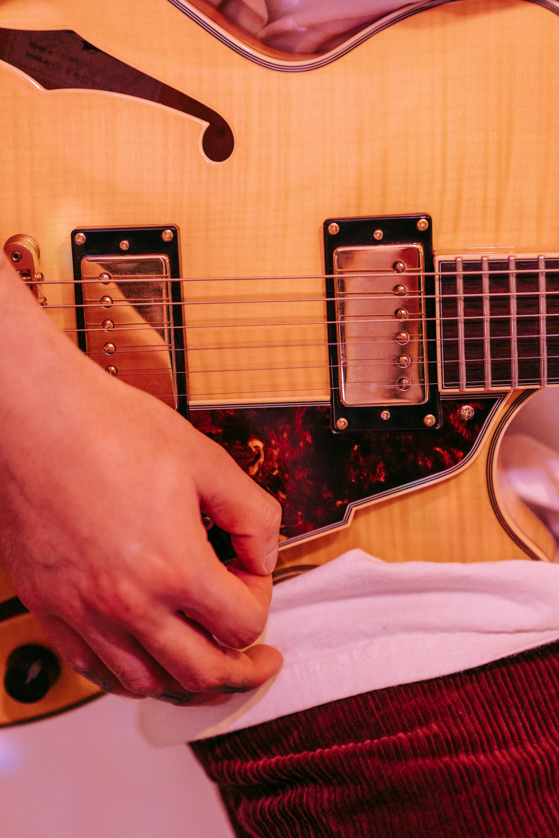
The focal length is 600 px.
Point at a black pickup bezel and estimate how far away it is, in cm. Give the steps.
Location: (365, 239)
Endpoints: (379, 215), (385, 430)
Span in the image = √((385 - 379)² + (430 - 215)²) = 215 px
True span ≈ 9.1 cm
Depth = focal length × true span / span in the image = 600 × 9.1 / 215 = 25.4 cm
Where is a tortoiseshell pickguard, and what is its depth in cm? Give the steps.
Location: (336, 457)
Endpoints: (198, 429), (469, 452)
Span in the image = √((469 - 198)² + (452 - 429)²) = 272 px
True span ≈ 12.0 cm
Depth = focal length × true span / span in the image = 600 × 12.0 / 272 = 26.5 cm
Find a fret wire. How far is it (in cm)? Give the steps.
Location: (543, 321)
Endpoints: (541, 257), (543, 386)
Span in the image = √((543 - 541)² + (386 - 257)²) = 129 px
True span ≈ 5.5 cm
Depth = focal length × true span / span in the image = 600 × 5.5 / 129 = 25.6 cm
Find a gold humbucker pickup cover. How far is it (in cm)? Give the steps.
Location: (380, 324)
Endpoints: (377, 246), (384, 405)
Span in the image = √((384 - 377)² + (405 - 246)²) = 159 px
True span ≈ 6.7 cm
Depth = focal length × true span / span in the image = 600 × 6.7 / 159 = 25.3 cm
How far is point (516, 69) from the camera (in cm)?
25.2
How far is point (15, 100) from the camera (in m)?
0.253
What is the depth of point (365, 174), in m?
0.254
